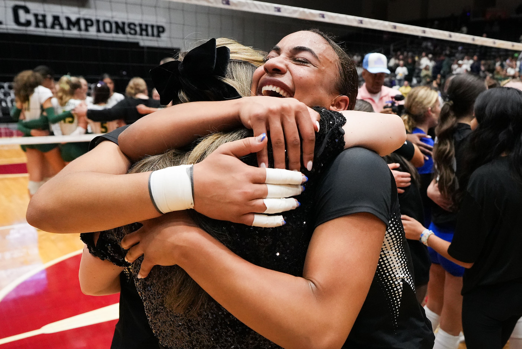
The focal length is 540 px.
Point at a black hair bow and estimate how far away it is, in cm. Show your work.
Location: (195, 75)
Edges: (154, 85), (227, 66)
Size in the image = √((227 - 154)² + (85 - 66)²) = 75 px
True size ≈ 12.5 cm
Depth = focal length · true size / size in the image = 540 · 12.5 / 75 = 90.0 cm
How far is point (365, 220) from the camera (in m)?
0.785
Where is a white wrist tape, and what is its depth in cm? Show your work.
Location: (171, 188)
Edges: (161, 212), (182, 165)
Size in the image = √((182 - 161)² + (212 - 165)²) = 51 px
True size ≈ 7.4 cm
Depth = focal length · true size / size in the image = 540 · 7.4 / 51 = 78.4 cm
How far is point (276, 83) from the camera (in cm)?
94.8
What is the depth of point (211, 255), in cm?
76.4
